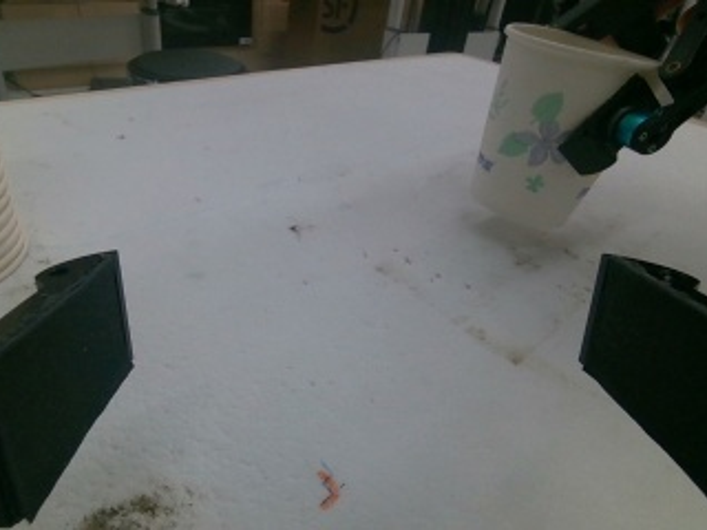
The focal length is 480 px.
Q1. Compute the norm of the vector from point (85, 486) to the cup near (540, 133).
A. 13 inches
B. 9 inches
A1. B

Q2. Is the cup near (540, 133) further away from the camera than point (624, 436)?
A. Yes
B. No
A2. A

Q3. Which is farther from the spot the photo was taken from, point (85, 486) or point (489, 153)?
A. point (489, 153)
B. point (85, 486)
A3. A

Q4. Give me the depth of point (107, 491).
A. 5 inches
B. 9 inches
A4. A

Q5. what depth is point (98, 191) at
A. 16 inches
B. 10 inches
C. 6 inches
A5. B

